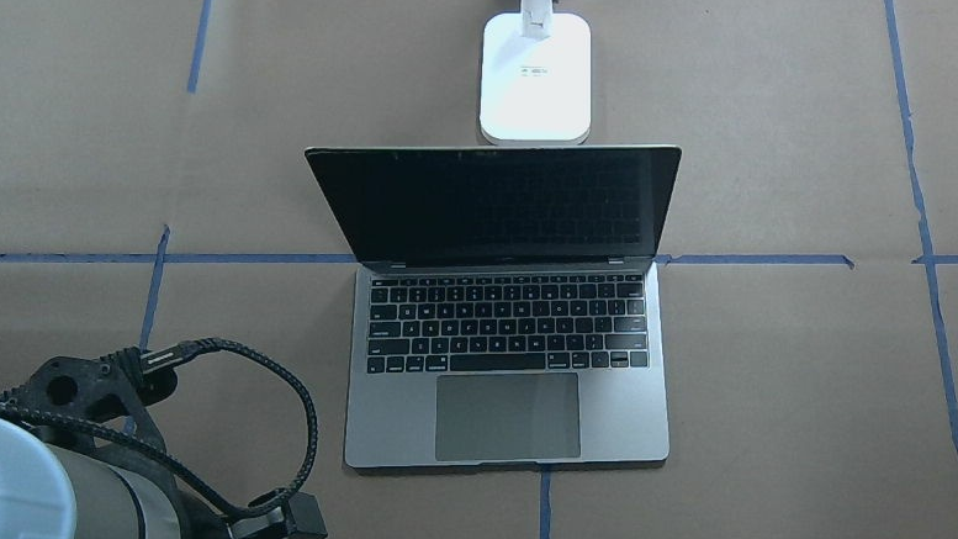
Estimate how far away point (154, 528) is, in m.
0.37
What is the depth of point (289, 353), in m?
0.86
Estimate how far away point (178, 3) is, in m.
1.01
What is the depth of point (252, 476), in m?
0.82
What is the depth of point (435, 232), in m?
0.89
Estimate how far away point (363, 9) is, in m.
1.02
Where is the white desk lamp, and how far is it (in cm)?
(535, 62), 96.0 cm
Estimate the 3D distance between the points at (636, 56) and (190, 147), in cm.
50.7
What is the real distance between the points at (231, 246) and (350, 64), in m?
0.26
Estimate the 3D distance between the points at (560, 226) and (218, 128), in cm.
39.5
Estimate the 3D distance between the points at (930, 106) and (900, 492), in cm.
45.1
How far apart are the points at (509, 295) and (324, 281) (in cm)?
19.3
